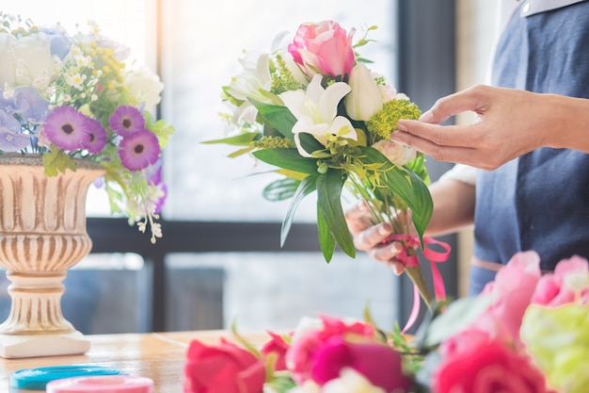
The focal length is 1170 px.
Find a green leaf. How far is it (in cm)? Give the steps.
Location: (404, 188)
Edge pixels: (366, 146), (429, 220)
Apparent size = √((429 - 366)² + (220 - 146)²) = 97 px
Physical size ≈ 11.7 cm
Distance from the camera = focal length × physical size / apparent size = 1170 × 11.7 / 97 = 141.1 cm
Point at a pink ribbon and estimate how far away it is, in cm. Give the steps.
Location: (416, 262)
Edge pixels: (412, 325), (423, 237)
Apparent size = √((423 - 412)² + (325 - 237)²) = 89 px
Physical size ≈ 12.2 cm
Distance from the camera = focal length × physical size / apparent size = 1170 × 12.2 / 89 = 160.4 cm
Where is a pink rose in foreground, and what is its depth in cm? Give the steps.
Location: (510, 296)
Edge pixels: (495, 335), (530, 251)
Apparent size = √((530 - 495)² + (335 - 251)²) = 91 px
Physical size ≈ 7.5 cm
Distance from the camera = focal length × physical size / apparent size = 1170 × 7.5 / 91 = 96.4 cm
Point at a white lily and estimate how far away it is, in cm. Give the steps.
Location: (318, 112)
Edge pixels: (301, 90), (349, 139)
Apparent size = √((349 - 301)² + (139 - 90)²) = 69 px
Physical size ≈ 7.9 cm
Distance from the camera = focal length × physical size / apparent size = 1170 × 7.9 / 69 = 134.0 cm
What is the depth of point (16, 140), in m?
1.601
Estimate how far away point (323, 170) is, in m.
1.390
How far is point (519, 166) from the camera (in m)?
1.824
